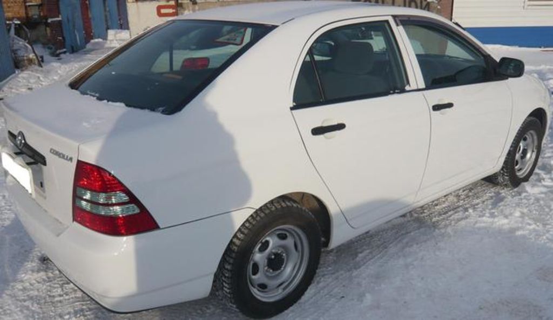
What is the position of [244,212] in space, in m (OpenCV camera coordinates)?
(-0.16, 0.26, 2.52)

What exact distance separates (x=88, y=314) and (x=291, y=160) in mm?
1483

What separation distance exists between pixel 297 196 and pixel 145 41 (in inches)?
59.0

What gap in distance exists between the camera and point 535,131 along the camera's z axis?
15.2ft

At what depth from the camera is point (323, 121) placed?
9.19 ft

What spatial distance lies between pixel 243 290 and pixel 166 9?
955cm

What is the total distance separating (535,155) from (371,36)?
246 centimetres

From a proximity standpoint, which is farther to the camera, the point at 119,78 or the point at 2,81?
the point at 2,81

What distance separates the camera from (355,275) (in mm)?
3324

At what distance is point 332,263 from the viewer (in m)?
3.49

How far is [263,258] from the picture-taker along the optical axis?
110 inches

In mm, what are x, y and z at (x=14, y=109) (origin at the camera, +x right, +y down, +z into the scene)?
(-1475, -283, 2895)

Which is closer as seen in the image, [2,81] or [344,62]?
[344,62]

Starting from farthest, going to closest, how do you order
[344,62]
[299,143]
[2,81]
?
[2,81], [344,62], [299,143]

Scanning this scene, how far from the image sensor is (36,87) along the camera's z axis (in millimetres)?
10242

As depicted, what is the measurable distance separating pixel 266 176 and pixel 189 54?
3.29 ft

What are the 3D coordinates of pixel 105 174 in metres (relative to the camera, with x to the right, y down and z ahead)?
(-0.72, 0.06, 2.17)

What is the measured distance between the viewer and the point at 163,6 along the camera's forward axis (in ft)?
36.4

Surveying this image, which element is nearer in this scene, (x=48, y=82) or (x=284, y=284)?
(x=284, y=284)

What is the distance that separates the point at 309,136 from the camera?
8.98 ft

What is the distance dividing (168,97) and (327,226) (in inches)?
47.5

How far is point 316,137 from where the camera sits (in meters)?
2.77

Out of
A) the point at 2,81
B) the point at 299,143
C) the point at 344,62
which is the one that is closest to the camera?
the point at 299,143
